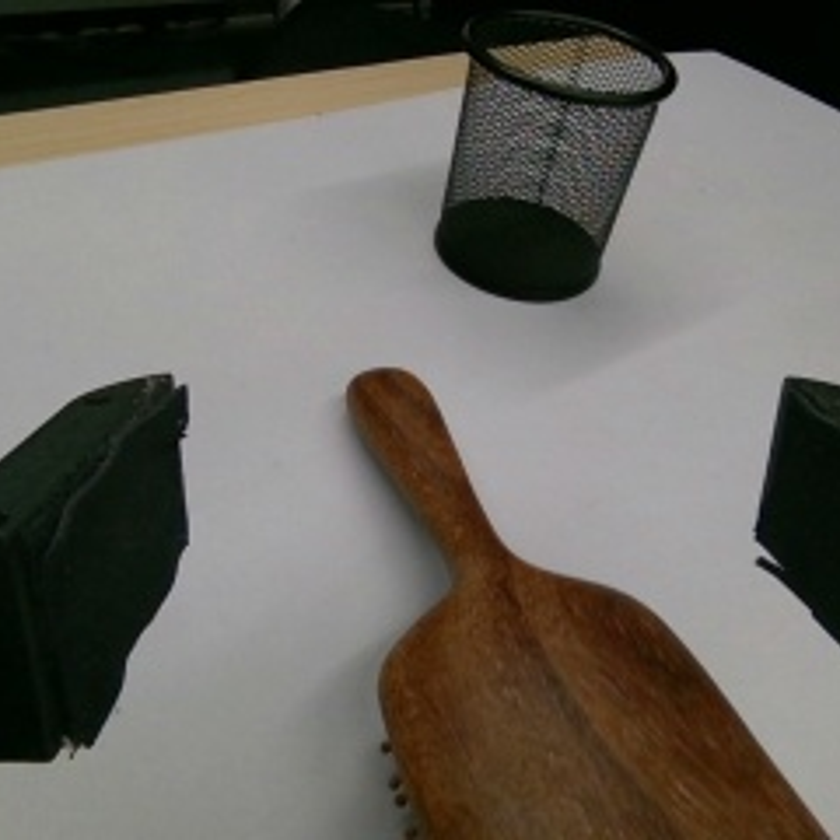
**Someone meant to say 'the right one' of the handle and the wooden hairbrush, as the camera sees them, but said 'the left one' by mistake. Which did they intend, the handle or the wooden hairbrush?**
The wooden hairbrush.

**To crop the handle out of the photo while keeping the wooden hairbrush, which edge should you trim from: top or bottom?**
Top.

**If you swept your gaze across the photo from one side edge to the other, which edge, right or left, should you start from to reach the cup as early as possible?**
Right.

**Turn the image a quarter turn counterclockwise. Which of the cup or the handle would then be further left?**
The cup.

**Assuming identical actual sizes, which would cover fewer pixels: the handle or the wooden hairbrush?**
The handle.

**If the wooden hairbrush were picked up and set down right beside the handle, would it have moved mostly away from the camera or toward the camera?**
Away from the camera.

